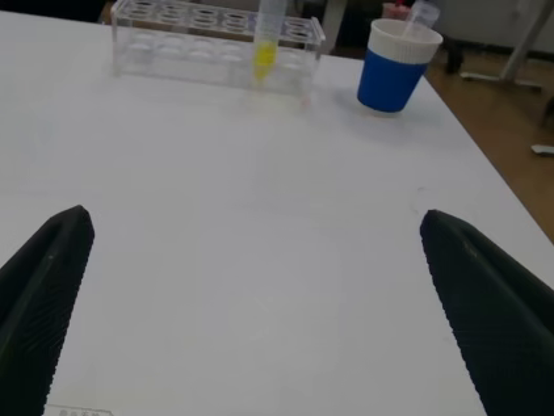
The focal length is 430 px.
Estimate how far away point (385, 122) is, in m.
0.500
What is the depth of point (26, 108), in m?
0.430
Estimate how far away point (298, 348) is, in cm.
26.5
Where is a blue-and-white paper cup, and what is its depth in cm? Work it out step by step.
Location: (404, 43)
Opposite edges: (365, 60), (423, 72)
Size in pixels = √((423 - 365)² + (72 - 60)²) = 59 px
True size ≈ 6.4 cm
Depth = focal length × true size / size in pixels = 430 × 6.4 / 59 = 46.6 cm
